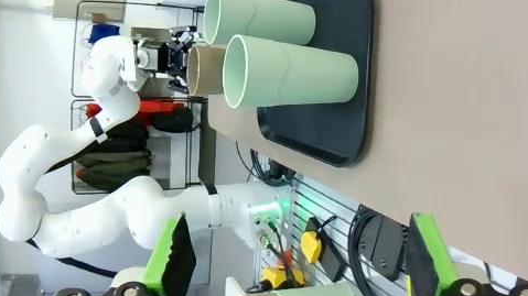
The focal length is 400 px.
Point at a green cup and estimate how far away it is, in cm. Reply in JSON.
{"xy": [267, 72], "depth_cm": 44.1}
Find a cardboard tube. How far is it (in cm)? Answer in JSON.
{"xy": [205, 61], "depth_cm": 62.0}
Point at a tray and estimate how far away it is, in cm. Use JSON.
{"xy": [327, 132], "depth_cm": 57.6}
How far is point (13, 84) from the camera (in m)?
3.514
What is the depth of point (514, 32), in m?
0.307
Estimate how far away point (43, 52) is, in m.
3.620
